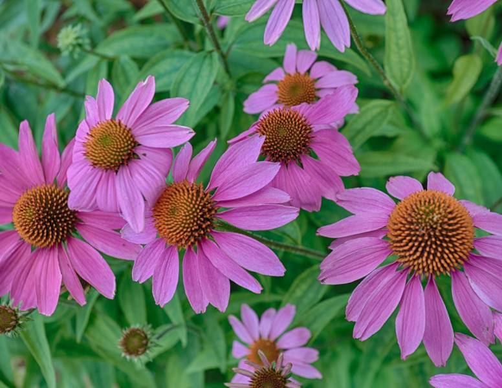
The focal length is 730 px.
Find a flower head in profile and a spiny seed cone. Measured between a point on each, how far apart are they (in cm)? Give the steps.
Flower head in profile: at (206, 224), depth ~ 28.4 cm
Spiny seed cone: at (431, 233), depth ~ 27.5 cm
Difference in the image plane ~ 8.5 cm
Depth difference = 28.4 - 27.5 = 0.9 cm
Total distance = sqrt(difference in the image plane**2 + depth difference**2) = sqrt(8.5**2 + 0.9**2) = 8.5 cm
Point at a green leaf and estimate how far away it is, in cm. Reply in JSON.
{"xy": [139, 41], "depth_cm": 42.0}
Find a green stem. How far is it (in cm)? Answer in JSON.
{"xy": [273, 243], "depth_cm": 31.2}
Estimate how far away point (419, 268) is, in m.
0.276
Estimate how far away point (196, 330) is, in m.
0.405
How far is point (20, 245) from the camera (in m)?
0.317
